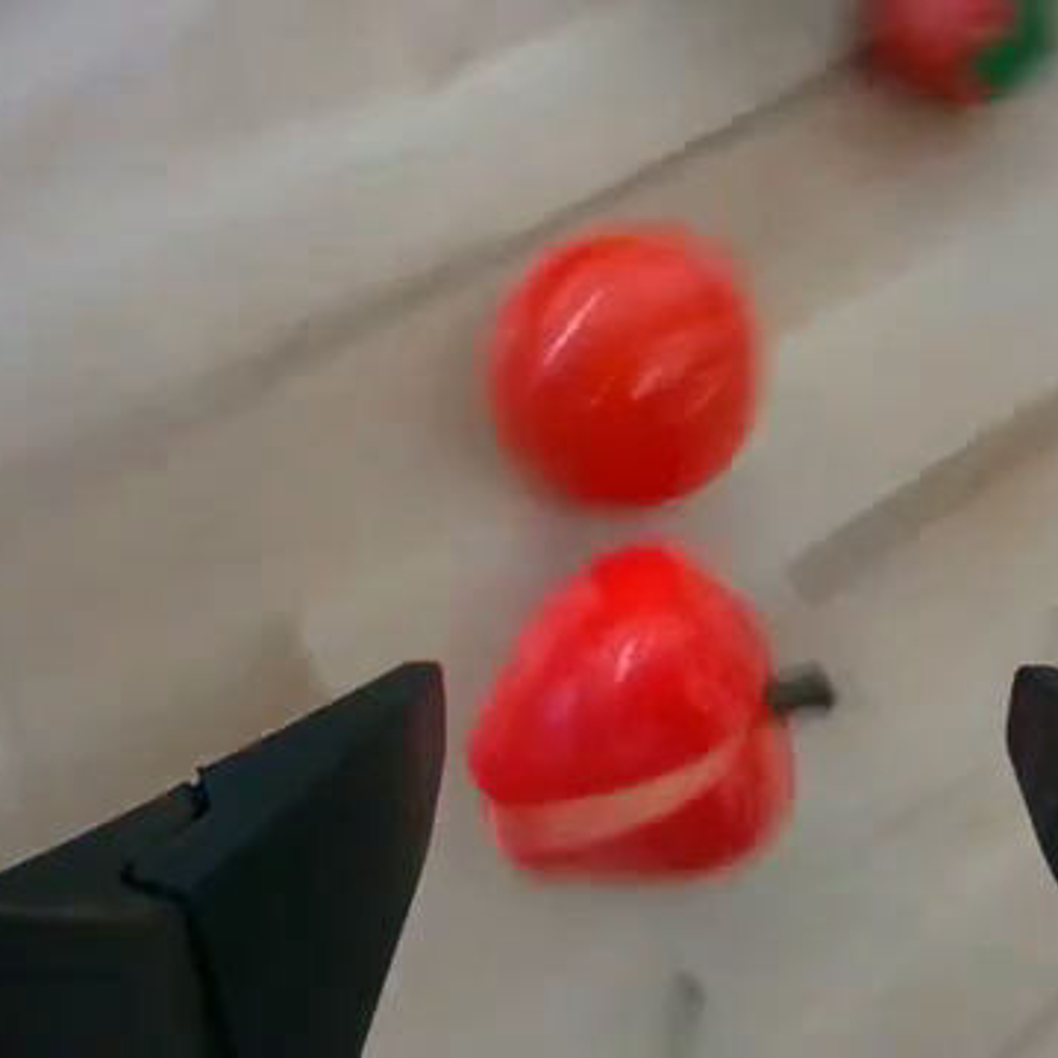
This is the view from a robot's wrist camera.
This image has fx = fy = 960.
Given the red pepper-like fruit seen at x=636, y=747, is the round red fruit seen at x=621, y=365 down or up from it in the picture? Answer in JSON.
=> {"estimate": "up"}
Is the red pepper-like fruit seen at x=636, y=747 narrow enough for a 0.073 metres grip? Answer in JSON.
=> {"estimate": true}
